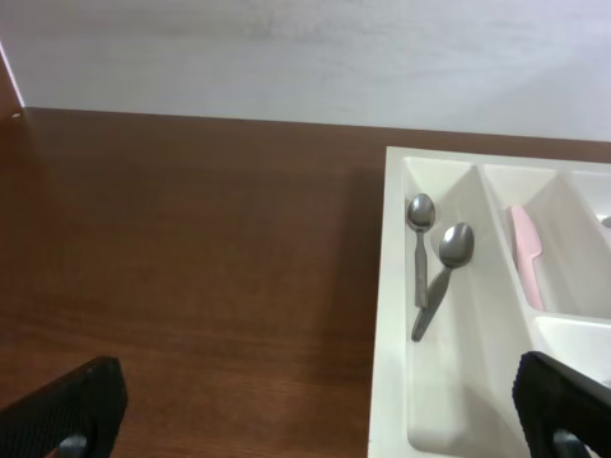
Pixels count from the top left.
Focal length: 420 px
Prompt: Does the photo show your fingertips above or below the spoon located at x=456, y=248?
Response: Below

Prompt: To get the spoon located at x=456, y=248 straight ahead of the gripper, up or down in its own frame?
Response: Down

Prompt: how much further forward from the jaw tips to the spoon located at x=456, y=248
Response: 9.7 in

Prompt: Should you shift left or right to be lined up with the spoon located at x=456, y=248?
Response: Right

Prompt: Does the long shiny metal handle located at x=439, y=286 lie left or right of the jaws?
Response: Right

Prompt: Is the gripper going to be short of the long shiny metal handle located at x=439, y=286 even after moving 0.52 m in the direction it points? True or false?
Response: False

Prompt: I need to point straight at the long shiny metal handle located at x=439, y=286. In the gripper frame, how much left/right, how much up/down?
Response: 3.8 in to the right, 4.7 in down

